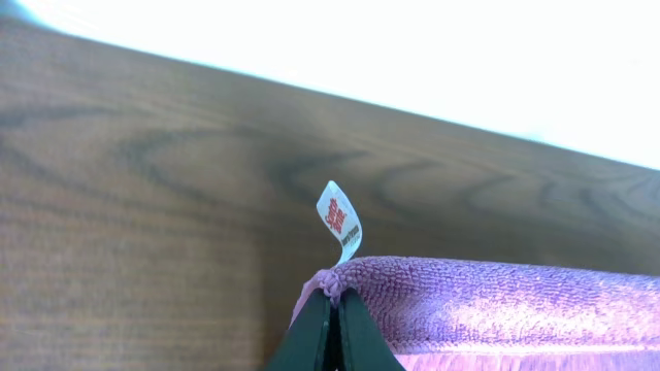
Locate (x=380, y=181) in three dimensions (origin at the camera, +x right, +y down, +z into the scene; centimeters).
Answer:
(4.5, -0.4, 32.6)

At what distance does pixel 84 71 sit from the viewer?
0.844ft

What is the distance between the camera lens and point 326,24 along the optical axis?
1.005 ft

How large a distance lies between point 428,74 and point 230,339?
320 millimetres

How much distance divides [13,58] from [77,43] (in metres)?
0.042

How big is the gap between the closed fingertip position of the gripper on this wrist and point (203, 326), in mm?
157

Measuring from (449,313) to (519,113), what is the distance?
0.393 meters

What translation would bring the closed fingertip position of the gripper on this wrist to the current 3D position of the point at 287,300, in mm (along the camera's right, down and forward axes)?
(-33, 50, 149)

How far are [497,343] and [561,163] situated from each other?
43.0 cm

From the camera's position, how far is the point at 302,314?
76 mm

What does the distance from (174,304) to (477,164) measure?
0.347m

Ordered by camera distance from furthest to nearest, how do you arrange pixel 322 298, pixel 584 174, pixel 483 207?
pixel 584 174 → pixel 483 207 → pixel 322 298

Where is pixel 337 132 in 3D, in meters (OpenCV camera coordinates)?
(0.004, -0.053, 0.332)

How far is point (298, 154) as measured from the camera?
30.3 centimetres

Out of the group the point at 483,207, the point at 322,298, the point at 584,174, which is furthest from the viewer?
the point at 584,174

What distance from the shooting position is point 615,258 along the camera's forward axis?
429mm

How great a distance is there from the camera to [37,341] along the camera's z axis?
18.2 centimetres

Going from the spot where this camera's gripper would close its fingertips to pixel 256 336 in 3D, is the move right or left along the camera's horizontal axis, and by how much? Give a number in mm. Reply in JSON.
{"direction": "left", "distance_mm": 51}

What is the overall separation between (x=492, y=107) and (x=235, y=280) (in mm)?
369

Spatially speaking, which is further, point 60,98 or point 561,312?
point 60,98

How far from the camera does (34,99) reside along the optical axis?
0.770 ft

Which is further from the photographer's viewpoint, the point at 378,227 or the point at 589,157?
the point at 589,157

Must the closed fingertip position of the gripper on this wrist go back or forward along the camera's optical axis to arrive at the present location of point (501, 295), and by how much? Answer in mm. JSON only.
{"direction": "forward", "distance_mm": 41}

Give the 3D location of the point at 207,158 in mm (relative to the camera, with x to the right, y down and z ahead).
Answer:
(-100, -22, 267)

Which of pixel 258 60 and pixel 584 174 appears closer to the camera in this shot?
pixel 258 60

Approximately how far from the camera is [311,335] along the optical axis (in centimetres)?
6.6

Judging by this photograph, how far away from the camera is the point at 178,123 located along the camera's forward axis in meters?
0.270
